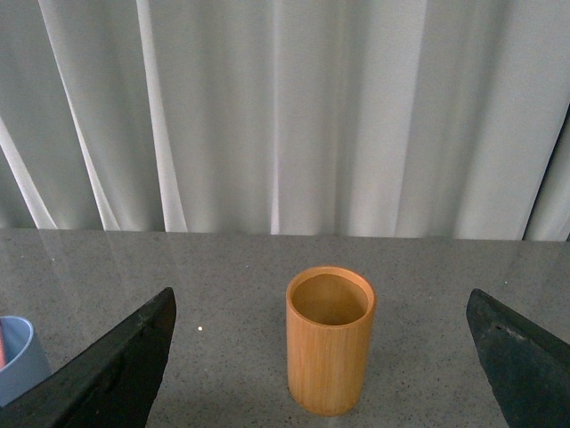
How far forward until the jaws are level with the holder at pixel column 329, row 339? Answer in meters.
0.13
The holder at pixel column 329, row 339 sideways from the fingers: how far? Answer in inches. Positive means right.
+1
